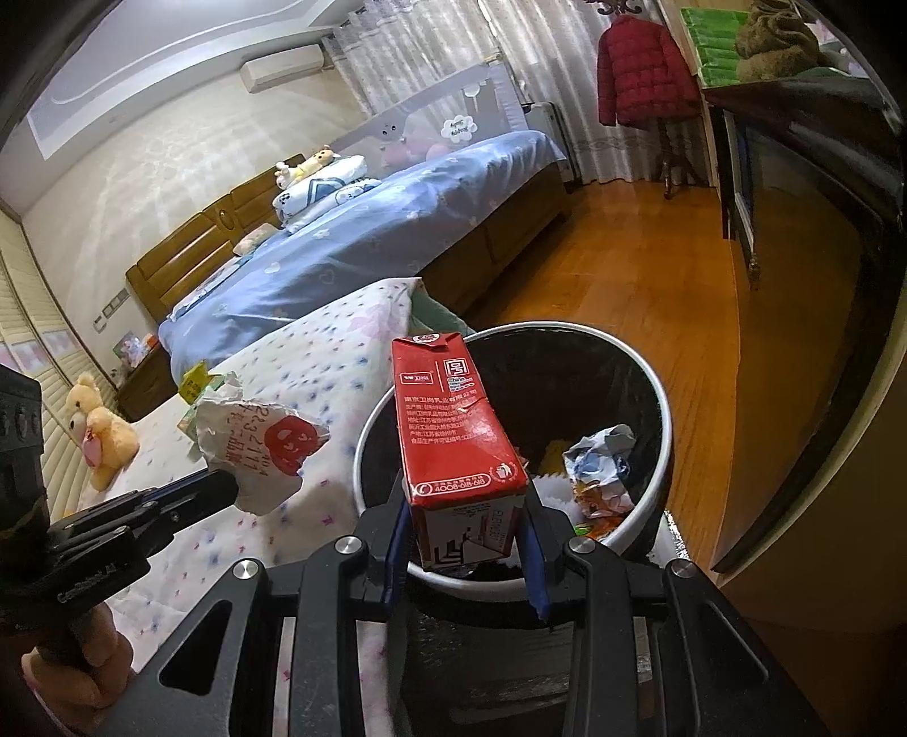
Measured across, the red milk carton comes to 2.9 centimeters.
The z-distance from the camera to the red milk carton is 8.8 centimeters.
